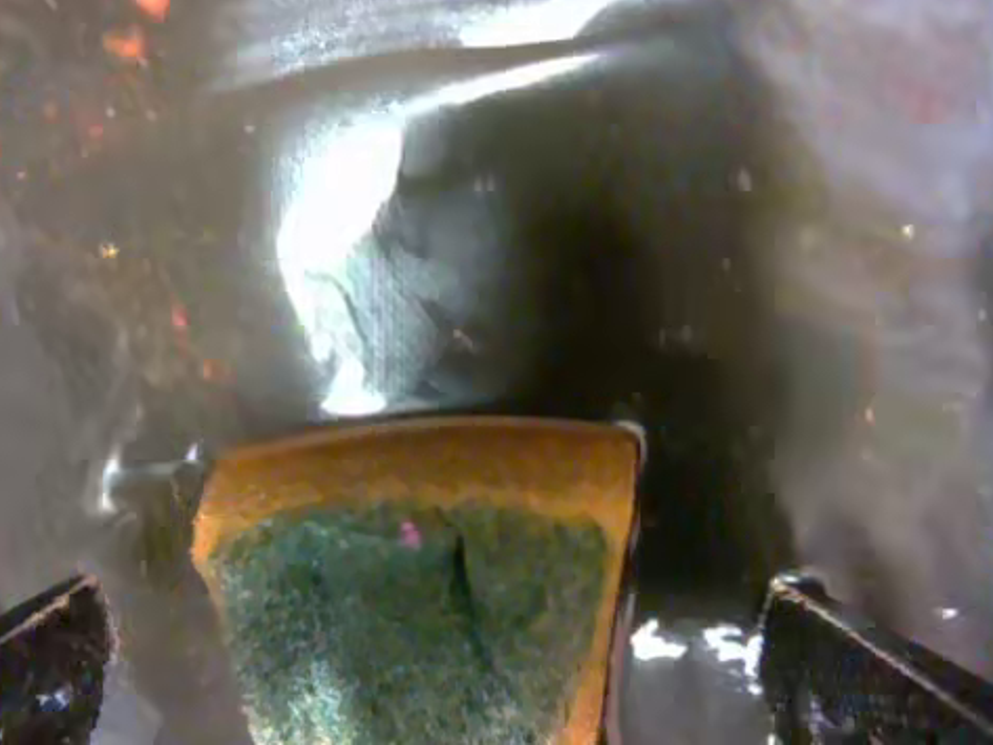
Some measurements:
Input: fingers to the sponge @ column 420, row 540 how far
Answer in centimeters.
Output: 1.9 centimeters
